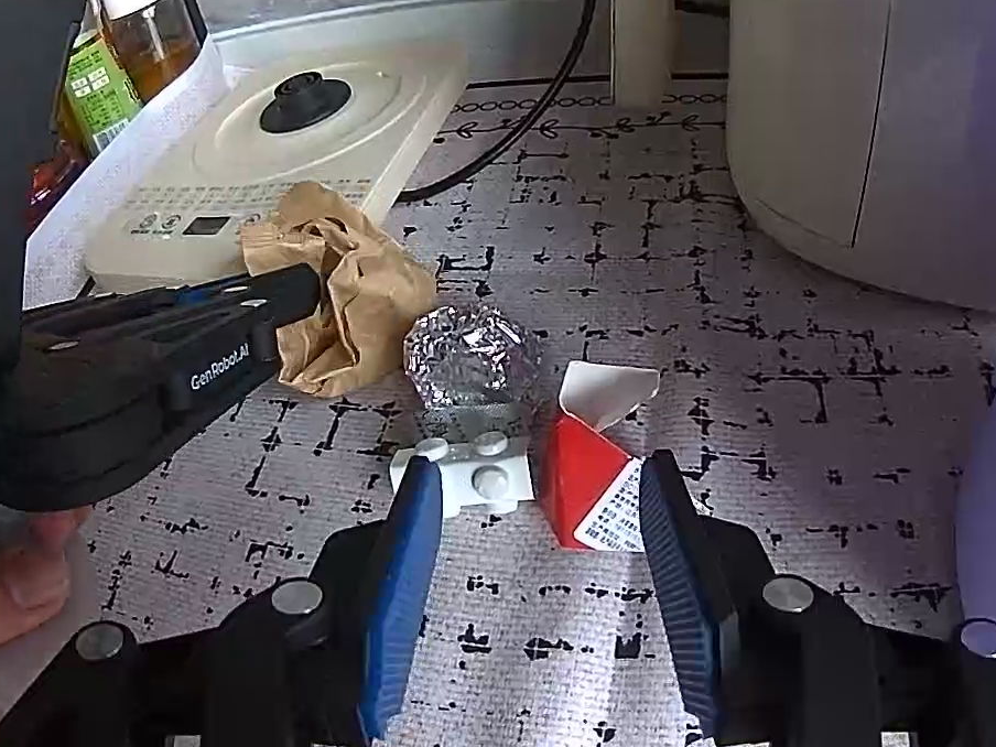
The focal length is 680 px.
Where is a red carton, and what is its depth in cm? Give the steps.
Location: (588, 491)
Edge pixels: (588, 547), (606, 365)
Apparent size = √((606 - 588)² + (547 - 365)²) = 183 px
Physical size ≈ 5.2 cm
Distance = focal length · physical size / apparent size = 680 · 5.2 / 183 = 19.3 cm
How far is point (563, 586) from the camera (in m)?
0.184
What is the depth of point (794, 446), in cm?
20.7
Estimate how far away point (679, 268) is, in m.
0.272
